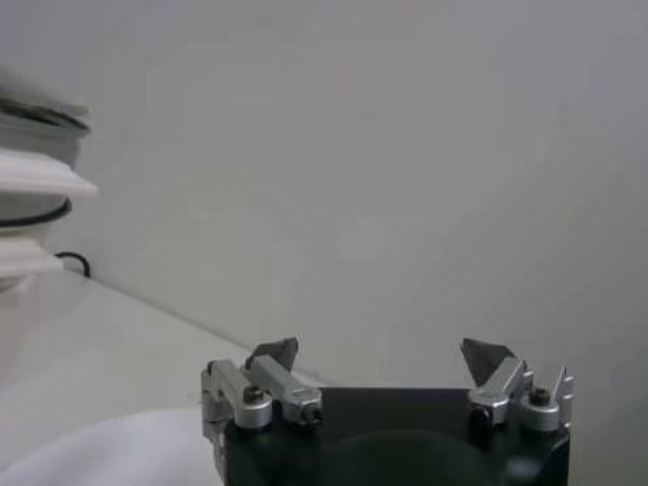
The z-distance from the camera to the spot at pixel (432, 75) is 0.519 meters.
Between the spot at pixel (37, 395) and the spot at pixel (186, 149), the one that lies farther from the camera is the spot at pixel (186, 149).
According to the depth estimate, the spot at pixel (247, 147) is 0.585 meters from the camera.
